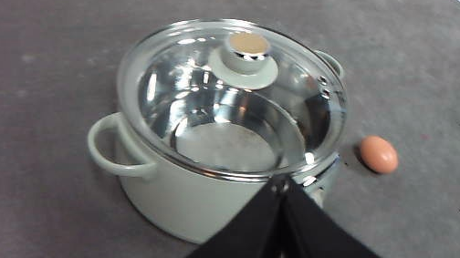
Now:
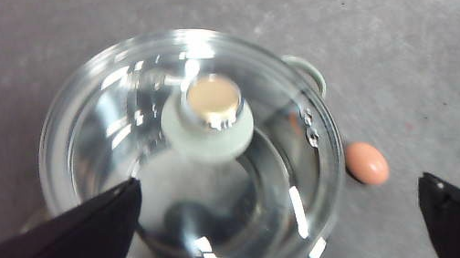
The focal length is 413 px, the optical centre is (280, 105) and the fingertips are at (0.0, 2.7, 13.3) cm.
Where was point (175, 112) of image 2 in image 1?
[220, 56]
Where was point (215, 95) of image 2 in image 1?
[250, 43]
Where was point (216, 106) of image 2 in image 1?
[249, 51]
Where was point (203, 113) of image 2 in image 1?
[239, 51]
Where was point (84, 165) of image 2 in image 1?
[150, 101]
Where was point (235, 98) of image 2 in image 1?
[264, 47]
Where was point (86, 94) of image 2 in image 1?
[161, 47]
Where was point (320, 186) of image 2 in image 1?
[329, 133]
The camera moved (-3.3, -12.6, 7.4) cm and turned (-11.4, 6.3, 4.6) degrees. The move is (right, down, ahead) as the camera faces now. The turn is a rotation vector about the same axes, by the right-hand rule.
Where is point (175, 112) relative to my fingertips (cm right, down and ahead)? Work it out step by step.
In image 1: (220, 56)
Lens distortion: small
With the camera's turn undone = (220, 56) rotated by (11.4, -6.3, -4.6) degrees = (161, -25)
Disparity in y = -25 − 112 = -137 px
Pixels from centre = -25 − 105 = -130 px
Depth = (focal length × move down − pixels from centre × move ahead) ÷ disparity = (413 × (-12.6) − (-130) × 7.4) ÷ (-137) = (-5203.8 − (-962)) ÷ (-137) = -4241.8 ÷ (-137) = 31.0 cm
Right of the camera = (x − centre x) × depth ÷ focal length = (175 − 280) × 31.0 ÷ 413 = -7.9 cm
Down from the camera = (y − centre y) × depth ÷ focal length = (112 − 105) × 31.0 ÷ 413 = 0.5 cm
Offset = (right, down, depth) − fingertips = (-7.9, 0.5, 31.0) − (0.0, 2.7, 13.3) = (-7.9, -2.2, 17.7) cm
Would the fingertips close on that exact spot? no
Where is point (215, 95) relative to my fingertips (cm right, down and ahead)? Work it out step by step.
In image 1: (250, 43)
Lens distortion: small
With the camera's turn undone = (250, 43) rotated by (11.4, -6.3, -4.6) degrees = (192, -42)
Disparity in y = -42 − 95 = -137 px
Pixels from centre = -42 − 105 = -147 px
Depth = (focal length × move down − pixels from centre × move ahead) ÷ disparity = (413 × (-12.6) − (-147) × 7.4) ÷ (-137) = (-5203.8 − (-1087.8)) ÷ (-137) = -4116 ÷ (-137) = 30.0 cm
Right of the camera = (x − centre x) × depth ÷ focal length = (215 − 280) × 30.0 ÷ 413 = -4.7 cm
Down from the camera = (y − centre y) × depth ÷ focal length = (95 − 105) × 30.0 ÷ 413 = -0.7 cm
Offset = (right, down, depth) − fingertips = (-4.7, -0.7, 30.0) − (0.0, 2.7, 13.3) = (-4.7, -3.4, 16.7) cm
Would the fingertips close on that exact spot? no
